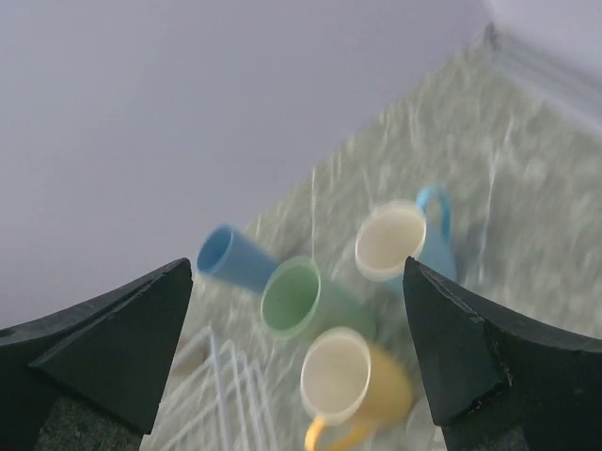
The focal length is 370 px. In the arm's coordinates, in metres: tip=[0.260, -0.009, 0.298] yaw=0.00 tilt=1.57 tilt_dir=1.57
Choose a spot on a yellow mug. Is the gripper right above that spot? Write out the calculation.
Yellow mug: at (354, 384)
Spot straight below the gripper: (521, 409)
Offset right in the picture ~ -0.135 m
Offset up in the picture ~ 0.032 m
Picture right, in the arm's axes = (cos(yaw), sin(yaw)) = (cos(0.00), sin(0.00)) = (1.000, 0.000)
Picture up, in the arm's axes = (-sin(yaw), cos(yaw)) = (0.000, 1.000)
Move = offset right * picture right + offset up * picture up = -0.135 * (1.000, 0.000) + 0.032 * (0.000, 1.000) = (-0.135, 0.032) m
New position = tip + move = (0.260, -0.009) + (-0.135, 0.032) = (0.125, 0.023) m
Distance to move = sqrt((-0.135)**2 + 0.032**2) = 0.139 m
Lined up (within 0.02 m)? 0.139 >= 0.02, so no
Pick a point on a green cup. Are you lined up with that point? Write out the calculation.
Green cup: at (318, 312)
Spot straight below the gripper: (521, 409)
Offset right in the picture ~ -0.133 m
Offset up in the picture ~ 0.090 m
Picture right, in the arm's axes = (cos(yaw), sin(yaw)) = (cos(0.00), sin(0.00)) = (1.000, 0.000)
Picture up, in the arm's axes = (-sin(yaw), cos(yaw)) = (0.000, 1.000)
Move = offset right * picture right + offset up * picture up = -0.133 * (1.000, 0.000) + 0.090 * (0.000, 1.000) = (-0.133, 0.090) m
New position = tip + move = (0.260, -0.009) + (-0.133, 0.090) = (0.127, 0.081) m
Distance to move = sqrt((-0.133)**2 + 0.090**2) = 0.161 m
Lined up (within 0.02 m)? 0.161 >= 0.02, so no
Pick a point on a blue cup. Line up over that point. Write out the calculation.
Blue cup: at (229, 257)
Spot straight below the gripper: (521, 409)
Offset right in the picture ~ -0.292 m
Offset up in the picture ~ 0.222 m
Picture right, in the arm's axes = (cos(yaw), sin(yaw)) = (cos(0.00), sin(0.00)) = (1.000, 0.000)
Picture up, in the arm's axes = (-sin(yaw), cos(yaw)) = (0.000, 1.000)
Move = offset right * picture right + offset up * picture up = -0.292 * (1.000, 0.000) + 0.222 * (0.000, 1.000) = (-0.292, 0.222) m
New position = tip + move = (0.260, -0.009) + (-0.292, 0.222) = (-0.032, 0.213) m
Distance to move = sqrt((-0.292)**2 + 0.222**2) = 0.367 m
Lined up before moving (within 0.02 m)? 0.367 >= 0.02, so no
